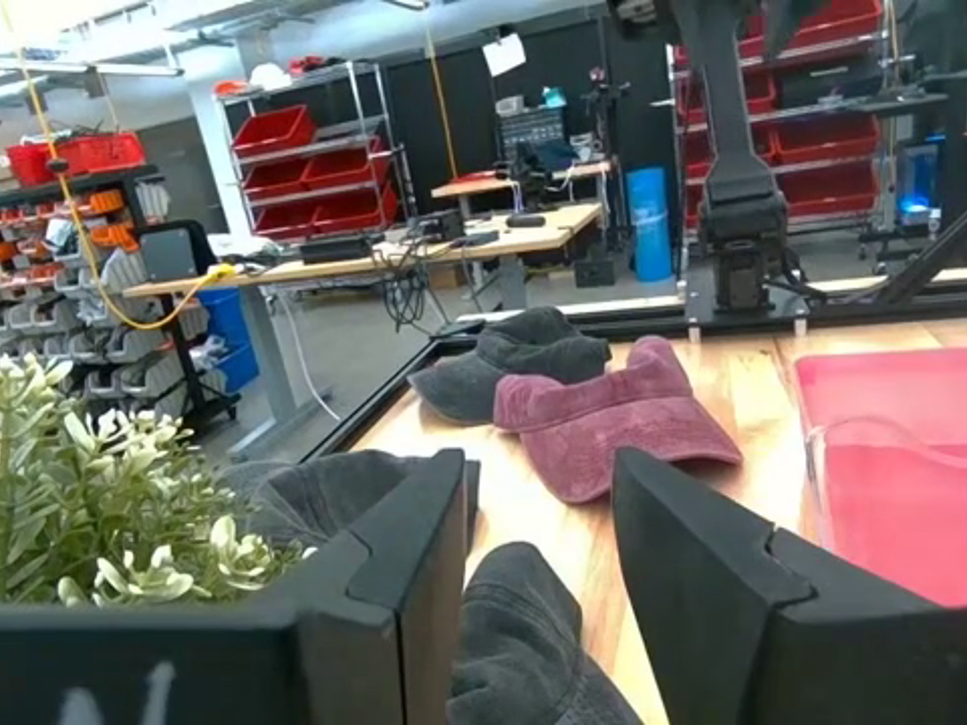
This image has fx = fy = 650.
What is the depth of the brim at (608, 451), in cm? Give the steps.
Physical span ≈ 13.5 cm
Edges: (536, 470), (716, 425)
Apparent span = √((716 - 536)² + (470 - 425)²) = 186 px
Depth = focal length × physical span / apparent span = 650 × 13.5 / 186 = 47.2 cm
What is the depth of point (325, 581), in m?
0.064
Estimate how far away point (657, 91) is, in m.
3.976
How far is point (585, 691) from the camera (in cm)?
27.6
